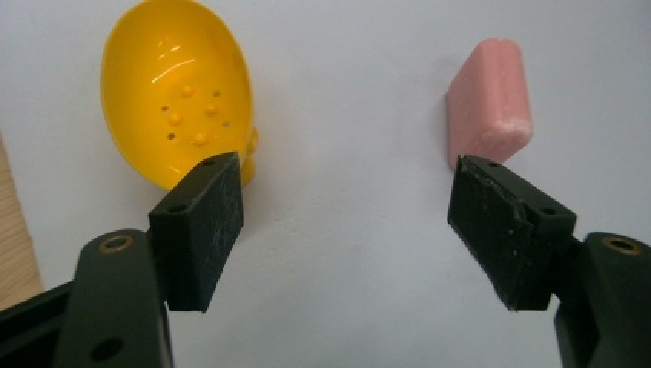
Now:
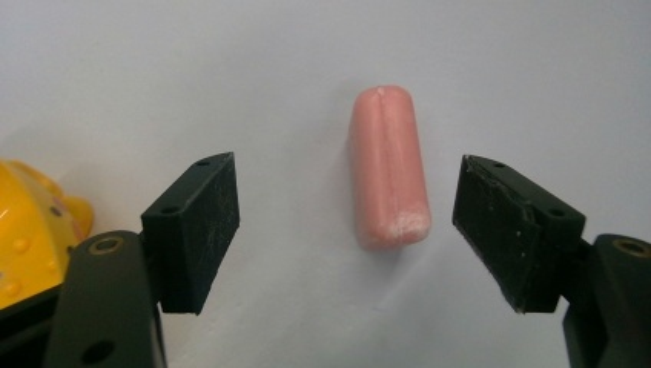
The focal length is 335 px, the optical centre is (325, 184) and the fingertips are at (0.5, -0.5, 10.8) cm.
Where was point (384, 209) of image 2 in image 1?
[500, 111]
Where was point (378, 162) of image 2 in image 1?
[494, 86]
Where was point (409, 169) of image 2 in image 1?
[519, 92]
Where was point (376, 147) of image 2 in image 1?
[491, 79]
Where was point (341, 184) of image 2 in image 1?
[436, 123]
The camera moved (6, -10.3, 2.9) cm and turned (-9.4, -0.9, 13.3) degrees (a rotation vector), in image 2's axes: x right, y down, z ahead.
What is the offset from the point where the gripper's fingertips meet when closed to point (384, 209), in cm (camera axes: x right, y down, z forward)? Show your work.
Match in image 1: (500, 111)
Lens distortion: small
Without the rotation = (500, 111) rotated by (9.4, 0.9, -13.3) degrees = (488, 8)
Parallax in y = 8 − 209 = -201 px
Pixels from centre = 8 − 184 = -176 px
Depth = (focal length × move down − pixels from centre × move ahead) ÷ parallax = (335 × (-10.3) − (-176) × 2.9) ÷ (-201) = (-3450.5 − (-510.4)) ÷ (-201) = -2940.1 ÷ (-201) = 14.6 cm
Right of the camera = (x − centre x) × depth ÷ focal length = (384 − 325) × 14.6 ÷ 335 = 2.6 cm
Down from the camera = (y − centre y) × depth ÷ focal length = (209 − 184) × 14.6 ÷ 335 = 1.1 cm
From the fingertips = (right, down, depth) − fingertips = (2.6, 1.1, 14.6) − (0.5, -0.5, 10.8) = (2.1, 1.6, 3.8) cm
Is that point where the fingertips would close? no
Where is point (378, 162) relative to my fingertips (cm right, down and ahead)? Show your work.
Match in image 1: (494, 86)
Lens distortion: small
Without the rotation = (494, 86) rotated by (9.4, 0.9, -13.3) degrees = (478, -19)
Parallax in y = -19 − 162 = -181 px
Pixels from centre = -19 − 184 = -203 px
Depth = (focal length × move down − pixels from centre × move ahead) ÷ parallax = (335 × (-10.3) − (-203) × 2.9) ÷ (-181) = (-3450.5 − (-588.7)) ÷ (-181) = -2861.8 ÷ (-181) = 15.8 cm
Right of the camera = (x − centre x) × depth ÷ focal length = (378 − 325) × 15.8 ÷ 335 = 2.5 cm
Down from the camera = (y − centre y) × depth ÷ focal length = (162 − 184) × 15.8 ÷ 335 = -1.0 cm
From the fingertips = (right, down, depth) − fingertips = (2.5, -1.0, 15.8) − (0.5, -0.5, 10.8) = (2.0, -0.5, 5.0) cm
Is that point where the fingertips would close? no
